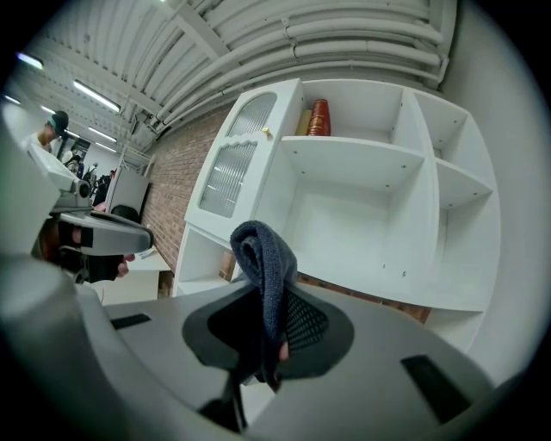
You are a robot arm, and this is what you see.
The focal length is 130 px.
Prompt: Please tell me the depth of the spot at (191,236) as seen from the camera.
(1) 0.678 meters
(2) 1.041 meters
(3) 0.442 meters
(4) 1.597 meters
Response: 3

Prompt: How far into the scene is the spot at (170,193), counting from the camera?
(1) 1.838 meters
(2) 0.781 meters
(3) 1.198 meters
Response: 3

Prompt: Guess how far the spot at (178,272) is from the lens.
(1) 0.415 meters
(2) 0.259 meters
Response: 1

